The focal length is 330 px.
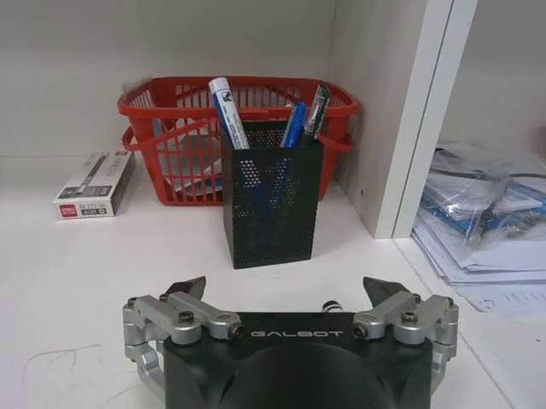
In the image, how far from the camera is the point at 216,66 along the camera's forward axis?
459 millimetres

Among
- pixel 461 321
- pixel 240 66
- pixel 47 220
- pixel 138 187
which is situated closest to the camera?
pixel 461 321

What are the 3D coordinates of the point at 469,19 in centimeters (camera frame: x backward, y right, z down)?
(-24.1, 14.7, -13.8)

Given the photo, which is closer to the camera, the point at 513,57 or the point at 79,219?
the point at 79,219

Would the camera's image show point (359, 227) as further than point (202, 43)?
No

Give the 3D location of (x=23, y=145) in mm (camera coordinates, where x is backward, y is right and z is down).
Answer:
(-484, -359, -92)

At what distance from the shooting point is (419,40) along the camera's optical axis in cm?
24.6

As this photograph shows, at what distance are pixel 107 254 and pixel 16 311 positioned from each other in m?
0.079

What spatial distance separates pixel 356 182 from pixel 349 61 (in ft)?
0.475

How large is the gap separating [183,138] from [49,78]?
0.876 feet

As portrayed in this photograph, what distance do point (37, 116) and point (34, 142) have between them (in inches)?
1.63

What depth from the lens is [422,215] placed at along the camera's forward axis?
0.341m

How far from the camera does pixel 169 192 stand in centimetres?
36.8

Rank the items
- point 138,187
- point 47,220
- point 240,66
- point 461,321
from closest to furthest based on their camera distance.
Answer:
1. point 461,321
2. point 47,220
3. point 138,187
4. point 240,66

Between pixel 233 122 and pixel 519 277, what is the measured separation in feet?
0.907

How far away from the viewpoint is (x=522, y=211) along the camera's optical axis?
338 millimetres

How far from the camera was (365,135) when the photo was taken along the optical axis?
1.149ft

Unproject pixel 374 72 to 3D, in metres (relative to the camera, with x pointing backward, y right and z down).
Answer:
(-0.325, 0.104, -0.133)

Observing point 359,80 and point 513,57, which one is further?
point 513,57

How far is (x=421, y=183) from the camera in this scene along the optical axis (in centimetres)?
30.9

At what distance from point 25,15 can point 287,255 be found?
435 millimetres

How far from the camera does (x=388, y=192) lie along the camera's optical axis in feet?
1.018

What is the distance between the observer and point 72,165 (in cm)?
47.0
